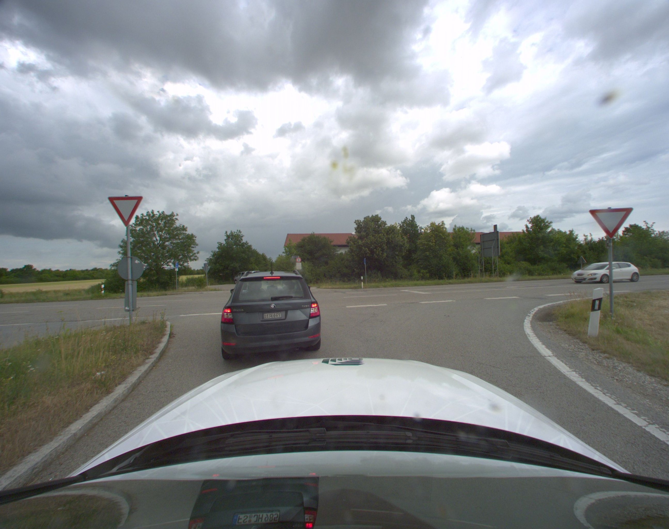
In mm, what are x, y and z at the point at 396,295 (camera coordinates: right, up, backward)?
(3106, -1728, -13688)

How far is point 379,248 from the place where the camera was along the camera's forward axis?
2842 centimetres

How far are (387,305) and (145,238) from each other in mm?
26557

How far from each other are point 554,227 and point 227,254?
158 feet

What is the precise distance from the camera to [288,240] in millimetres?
49597

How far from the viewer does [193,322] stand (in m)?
7.39

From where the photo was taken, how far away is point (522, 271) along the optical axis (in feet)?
105

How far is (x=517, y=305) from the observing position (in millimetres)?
8522

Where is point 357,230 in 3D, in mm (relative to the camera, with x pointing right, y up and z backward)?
(2436, 4261, -32655)

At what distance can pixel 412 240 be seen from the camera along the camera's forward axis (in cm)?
3874

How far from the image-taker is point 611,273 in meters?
17.3

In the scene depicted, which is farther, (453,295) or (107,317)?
(453,295)

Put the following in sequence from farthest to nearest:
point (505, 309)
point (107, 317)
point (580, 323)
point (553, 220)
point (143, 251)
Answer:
1. point (553, 220)
2. point (143, 251)
3. point (107, 317)
4. point (505, 309)
5. point (580, 323)

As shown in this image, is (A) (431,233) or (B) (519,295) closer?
(B) (519,295)

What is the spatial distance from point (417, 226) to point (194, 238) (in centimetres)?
3005

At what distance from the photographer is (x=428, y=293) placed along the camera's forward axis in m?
14.3

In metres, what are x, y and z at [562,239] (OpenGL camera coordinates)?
(29.39, 3.05, -32.97)

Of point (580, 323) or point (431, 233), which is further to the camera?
point (431, 233)

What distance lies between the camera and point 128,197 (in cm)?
621

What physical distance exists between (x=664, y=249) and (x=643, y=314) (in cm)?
4973

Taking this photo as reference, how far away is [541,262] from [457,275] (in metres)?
14.0

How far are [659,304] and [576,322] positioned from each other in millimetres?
5384

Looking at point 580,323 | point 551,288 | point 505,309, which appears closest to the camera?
point 580,323
